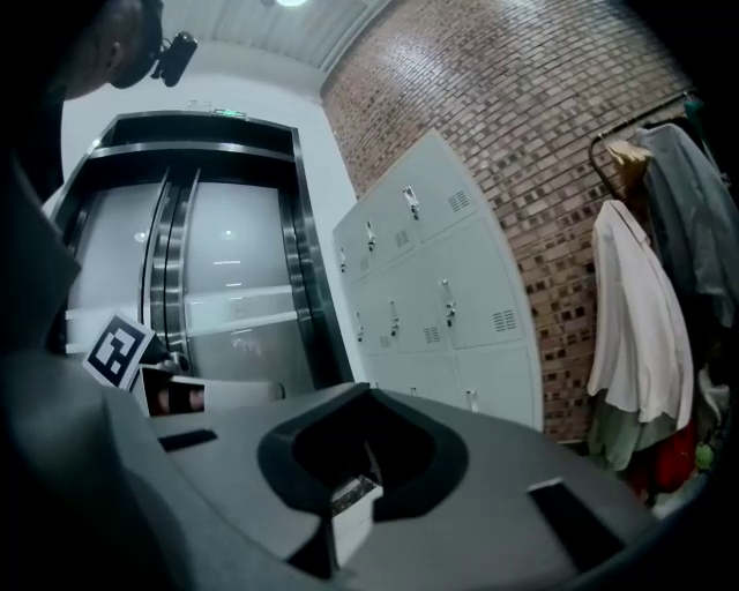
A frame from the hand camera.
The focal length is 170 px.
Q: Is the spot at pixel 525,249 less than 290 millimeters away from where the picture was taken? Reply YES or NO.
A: NO
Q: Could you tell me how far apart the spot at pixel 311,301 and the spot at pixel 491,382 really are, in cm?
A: Roughly 108.4 centimeters.
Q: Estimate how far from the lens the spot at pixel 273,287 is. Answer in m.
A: Roughly 1.076 meters.
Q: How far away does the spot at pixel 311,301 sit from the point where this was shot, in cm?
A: Somewhere near 114.9 centimeters.
